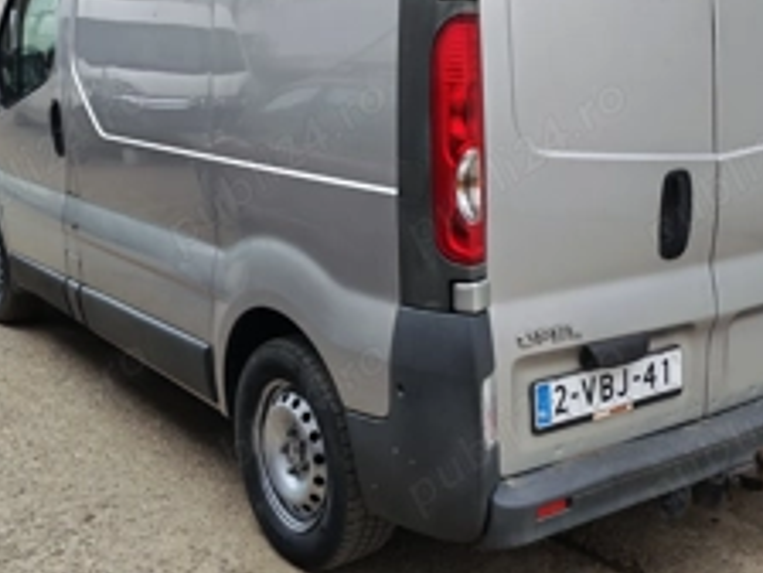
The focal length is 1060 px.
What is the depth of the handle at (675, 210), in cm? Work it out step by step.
Opposite edges: (678, 169), (672, 260)
Real size ≈ 24.0 cm
Apparent size = √((678 − 672)² + (260 − 169)²) = 91 px
Distance from the camera = focal length × real size / apparent size = 1060 × 24.0 / 91 = 279.6 cm
